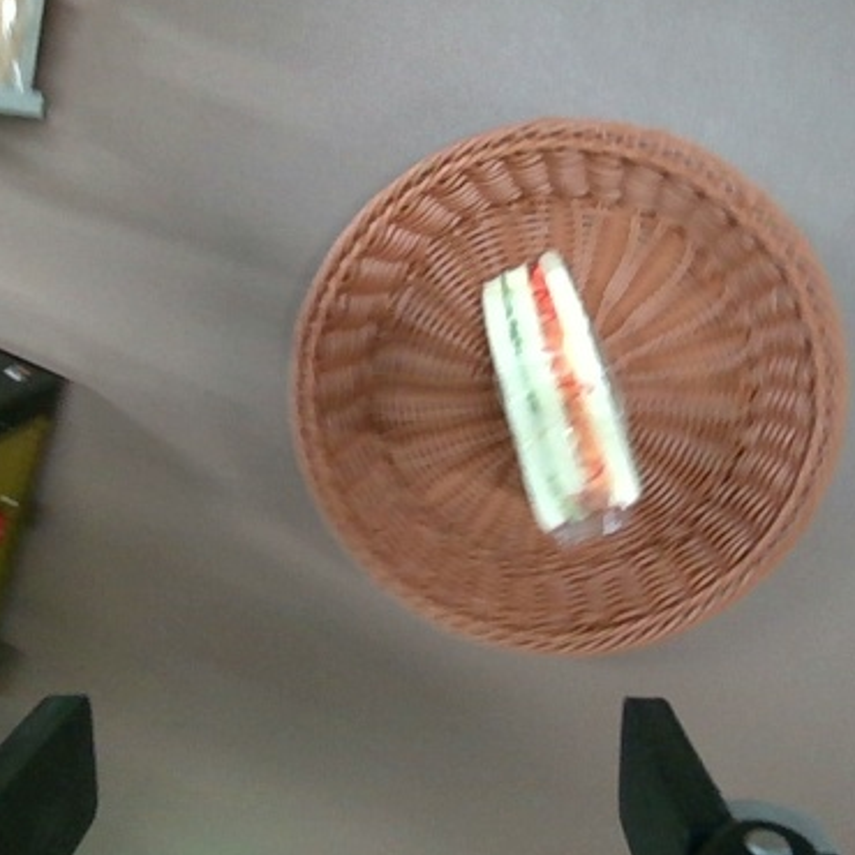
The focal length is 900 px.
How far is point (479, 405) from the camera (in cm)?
52.6
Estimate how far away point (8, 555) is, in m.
0.585
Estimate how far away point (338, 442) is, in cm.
51.6
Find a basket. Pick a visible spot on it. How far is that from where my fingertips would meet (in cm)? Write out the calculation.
Where the fingertips would meet: pixel (364, 710), depth ≈ 16.3 cm
Basket: pixel (705, 294), depth ≈ 49.2 cm
Ahead = object depth − fingertip depth = 49.2 − 16.3 = 32.9 cm
Right of the fingertips ≈ 16.3 cm
Down from the fingertips ≈ -12.3 cm
Straight-line distance = √(ahead² + right² + down²) = √(32.9² + 16.3² + (-12.3)²) = 38.7 cm
